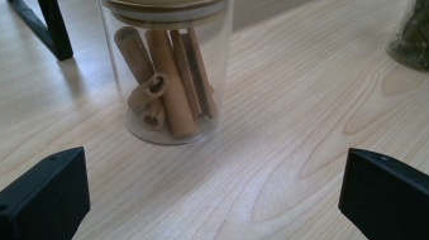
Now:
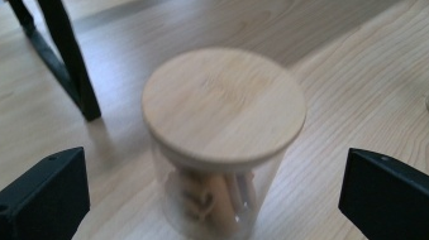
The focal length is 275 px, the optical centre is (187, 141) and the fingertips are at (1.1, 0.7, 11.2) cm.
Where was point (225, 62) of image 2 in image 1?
out of view
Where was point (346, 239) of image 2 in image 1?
[303, 143]
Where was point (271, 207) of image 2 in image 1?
[230, 121]
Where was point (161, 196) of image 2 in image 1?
[123, 112]
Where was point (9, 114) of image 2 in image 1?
out of view
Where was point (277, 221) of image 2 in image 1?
[236, 131]
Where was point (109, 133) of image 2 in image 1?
[80, 68]
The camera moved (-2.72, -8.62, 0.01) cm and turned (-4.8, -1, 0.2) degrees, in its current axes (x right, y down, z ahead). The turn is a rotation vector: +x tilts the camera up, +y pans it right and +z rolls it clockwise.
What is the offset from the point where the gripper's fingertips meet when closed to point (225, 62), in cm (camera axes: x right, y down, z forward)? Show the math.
In image 1: out of view, so can't triangulate
Depth by eye: about 17.3 cm
Right of the camera = (x - centre x) * depth / focal length = (225 - 187) * 17.3 / 275 = 2.4 cm
Down from the camera = (y - centre y) * depth / focal length = (62 - 141) * 17.3 / 275 = -5.0 cm
Offset = (right, down, depth) - fingertips = (2.4, -5.0, 17.3) - (1.1, 0.7, 11.2) = (1.3, -5.7, 6.1) cm
Would the fingertips close on that exact spot? no
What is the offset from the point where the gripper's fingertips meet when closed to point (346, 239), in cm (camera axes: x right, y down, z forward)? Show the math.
In image 1: (303, 143)
Lens distortion: small
With the camera's turn undone = (303, 143) rotated by (4.8, 1, -0.2) degrees = (309, 119)
Disparity in y = 119 - 239 = -120 px
Pixels from centre = 119 - 141 = -22 px
Depth = (focal length * move down - pixels from centre * move ahead) / disparity = (275 * (-8.62) - (-22) * 0.01) / (-120) = (-2370.5 - (-0.22)) / (-120) = -2370.28 / (-120) = 19.8 cm
Right of the camera: about 11.6 cm
Down from the camera: about 7.2 cm
Offset = (right, down, depth) - fingertips = (11.6, 7.2, 19.8) - (1.1, 0.7, 11.2) = (10.5, 6.5, 8.6) cm
Would the fingertips close on that exact spot? no
